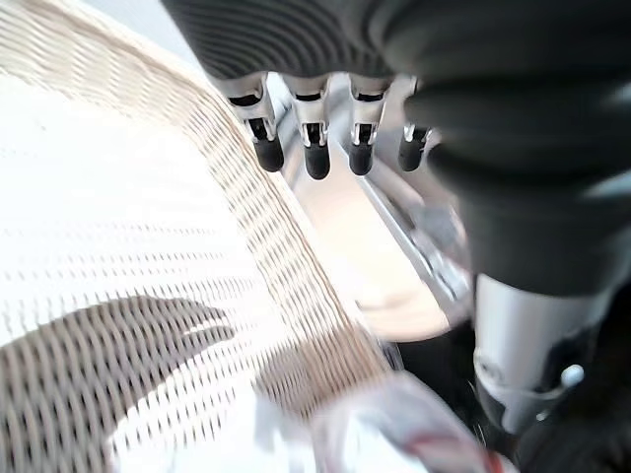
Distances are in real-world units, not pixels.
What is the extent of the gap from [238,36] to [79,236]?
176 millimetres

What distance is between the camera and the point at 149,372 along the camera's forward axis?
170 mm

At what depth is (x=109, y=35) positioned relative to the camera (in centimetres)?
23.3

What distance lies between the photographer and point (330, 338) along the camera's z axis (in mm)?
270

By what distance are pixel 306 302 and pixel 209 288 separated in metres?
0.088

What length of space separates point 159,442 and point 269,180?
0.244 meters

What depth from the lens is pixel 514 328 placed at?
0.065 meters

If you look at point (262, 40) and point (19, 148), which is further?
point (19, 148)

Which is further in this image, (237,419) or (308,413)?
(308,413)

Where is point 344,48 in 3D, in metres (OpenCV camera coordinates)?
(0.005, -0.042, 0.064)

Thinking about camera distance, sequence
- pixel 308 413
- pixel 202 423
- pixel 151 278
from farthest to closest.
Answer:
1. pixel 308 413
2. pixel 151 278
3. pixel 202 423

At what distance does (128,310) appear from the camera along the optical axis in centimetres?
18.0

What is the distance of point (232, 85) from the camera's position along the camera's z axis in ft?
0.299

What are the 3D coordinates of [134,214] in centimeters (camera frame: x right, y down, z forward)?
(-13.6, -2.9, 22.4)

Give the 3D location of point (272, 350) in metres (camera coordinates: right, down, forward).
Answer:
(-0.040, 0.077, 0.249)

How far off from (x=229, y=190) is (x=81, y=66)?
0.148 meters

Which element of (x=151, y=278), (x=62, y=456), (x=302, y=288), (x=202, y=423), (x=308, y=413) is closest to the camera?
(x=62, y=456)

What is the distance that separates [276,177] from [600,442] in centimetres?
30.2

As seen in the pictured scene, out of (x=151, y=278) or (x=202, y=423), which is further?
(x=151, y=278)

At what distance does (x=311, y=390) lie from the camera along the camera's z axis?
25.6 centimetres

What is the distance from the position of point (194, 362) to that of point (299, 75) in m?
0.178

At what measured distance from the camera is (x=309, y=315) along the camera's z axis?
280 mm

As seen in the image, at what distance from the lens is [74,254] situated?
0.175 meters
